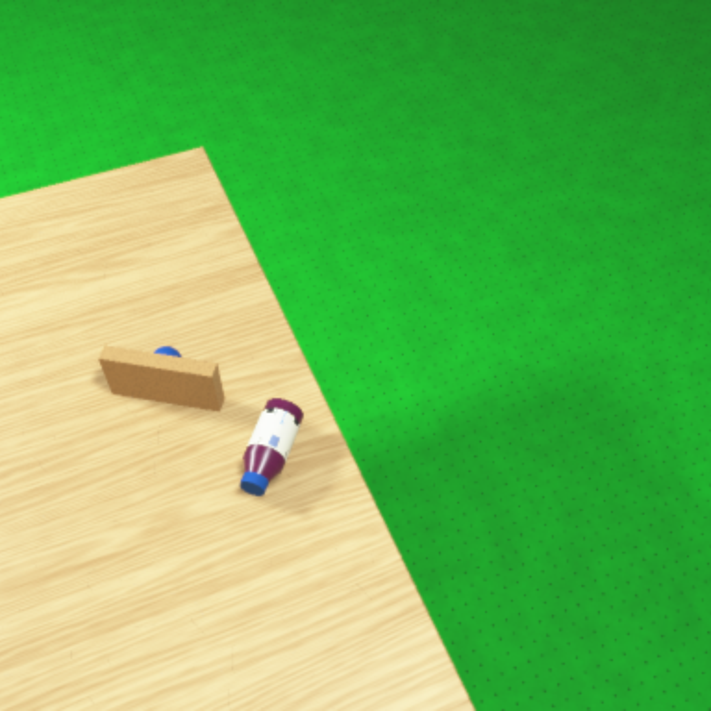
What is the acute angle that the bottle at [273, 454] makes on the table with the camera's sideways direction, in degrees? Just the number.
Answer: 73
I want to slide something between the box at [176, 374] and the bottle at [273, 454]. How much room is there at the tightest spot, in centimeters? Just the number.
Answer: 5.7
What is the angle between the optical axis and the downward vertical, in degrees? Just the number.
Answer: 37
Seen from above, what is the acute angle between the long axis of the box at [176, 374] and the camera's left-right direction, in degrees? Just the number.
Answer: 11
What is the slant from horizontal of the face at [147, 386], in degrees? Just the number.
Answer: 90
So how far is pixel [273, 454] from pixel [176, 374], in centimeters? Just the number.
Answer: 15.0
